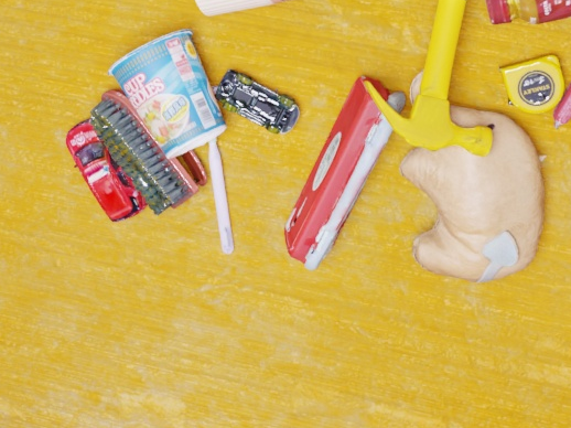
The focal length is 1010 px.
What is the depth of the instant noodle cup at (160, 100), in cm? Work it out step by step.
Edge pixels: (146, 43), (197, 147)
True span across the view ≈ 12.0 cm
Span in the image = sqrt((197 - 146)^2 + (147 - 43)^2) = 116 px
Distance from the camera = focal length * true span / span in the image = 1010 * 12.0 / 116 = 104.5 cm
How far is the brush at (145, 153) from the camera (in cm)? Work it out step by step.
Edge pixels: (104, 93), (185, 200)
True span across the view ≈ 14.5 cm
Span in the image = sqrt((185 - 104)^2 + (200 - 93)^2) = 134 px
Distance from the camera = focal length * true span / span in the image = 1010 * 14.5 / 134 = 109.3 cm
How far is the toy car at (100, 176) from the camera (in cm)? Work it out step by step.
Edge pixels: (72, 127), (132, 216)
True span across the view ≈ 11.8 cm
Span in the image = sqrt((132 - 72)^2 + (216 - 127)^2) = 107 px
Distance from the camera = focal length * true span / span in the image = 1010 * 11.8 / 107 = 111.4 cm
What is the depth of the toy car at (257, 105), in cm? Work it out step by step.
Edge pixels: (219, 83), (296, 122)
True span across the view ≈ 9.2 cm
Span in the image = sqrt((296 - 219)^2 + (122 - 83)^2) = 86 px
Distance from the camera = focal length * true span / span in the image = 1010 * 9.2 / 86 = 108.0 cm
